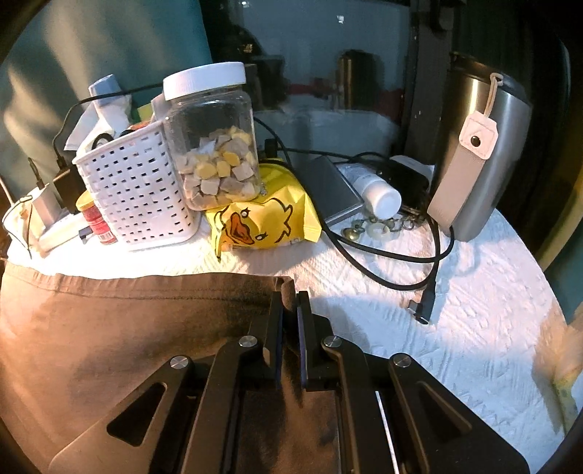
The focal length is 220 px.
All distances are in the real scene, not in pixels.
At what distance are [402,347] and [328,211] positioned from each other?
0.397 feet

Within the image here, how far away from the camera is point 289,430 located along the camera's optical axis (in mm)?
82

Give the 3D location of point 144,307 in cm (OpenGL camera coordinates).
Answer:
(-10.1, -4.9, -12.9)

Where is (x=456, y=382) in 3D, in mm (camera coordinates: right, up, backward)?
(108, -92, -91)

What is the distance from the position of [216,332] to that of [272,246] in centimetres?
7.8

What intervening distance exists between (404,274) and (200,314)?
0.484 feet

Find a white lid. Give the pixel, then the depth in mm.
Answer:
(204, 81), 117 mm

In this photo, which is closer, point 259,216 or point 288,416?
point 288,416

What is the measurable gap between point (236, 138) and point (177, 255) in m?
0.11

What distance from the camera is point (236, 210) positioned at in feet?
0.53

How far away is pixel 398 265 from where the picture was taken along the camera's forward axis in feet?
0.53

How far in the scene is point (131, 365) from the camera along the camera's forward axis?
0.10 m

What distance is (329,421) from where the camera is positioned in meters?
0.09

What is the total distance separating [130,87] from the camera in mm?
138

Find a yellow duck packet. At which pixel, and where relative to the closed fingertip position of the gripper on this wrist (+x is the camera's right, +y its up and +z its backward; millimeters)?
(262, 219), offset (-20, 50, -33)

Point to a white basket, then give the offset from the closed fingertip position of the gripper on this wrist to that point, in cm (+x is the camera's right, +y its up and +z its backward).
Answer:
(135, 197), offset (-13.1, 7.1, -2.7)

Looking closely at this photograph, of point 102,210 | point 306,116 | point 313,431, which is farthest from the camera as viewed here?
point 306,116

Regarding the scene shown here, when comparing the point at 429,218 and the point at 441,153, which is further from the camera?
the point at 429,218

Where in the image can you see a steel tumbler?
(481, 153)

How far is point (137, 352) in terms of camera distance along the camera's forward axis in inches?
4.25

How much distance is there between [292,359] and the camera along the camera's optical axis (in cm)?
10.9
